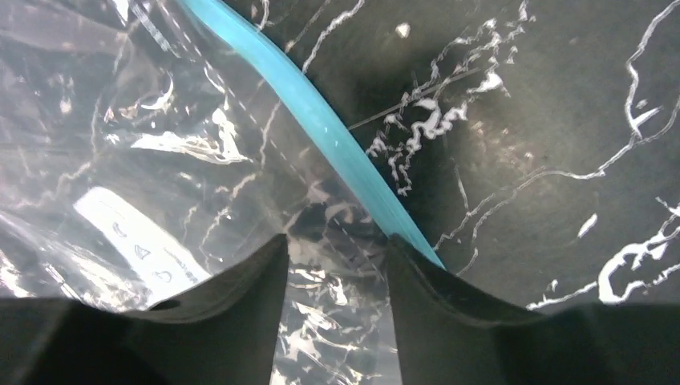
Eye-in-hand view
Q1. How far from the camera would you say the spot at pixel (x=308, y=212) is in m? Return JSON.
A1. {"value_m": 0.157}

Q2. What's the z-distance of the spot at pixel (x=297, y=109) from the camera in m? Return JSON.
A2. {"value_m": 0.143}

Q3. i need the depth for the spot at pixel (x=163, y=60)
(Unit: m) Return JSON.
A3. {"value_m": 0.150}

